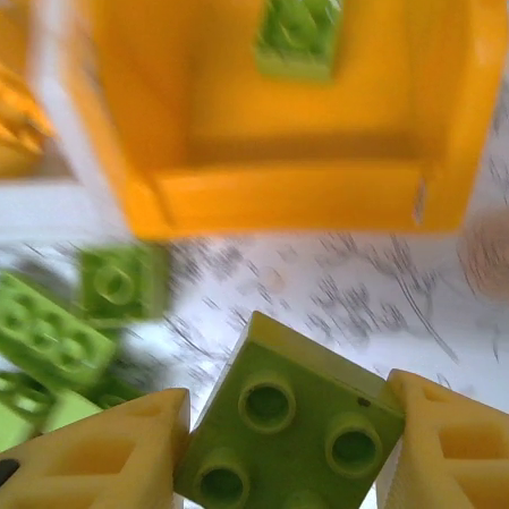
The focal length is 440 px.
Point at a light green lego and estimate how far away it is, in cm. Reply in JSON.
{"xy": [299, 390], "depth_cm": 7.6}
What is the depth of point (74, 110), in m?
0.132
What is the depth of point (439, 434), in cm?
7.0
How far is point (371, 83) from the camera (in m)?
0.191
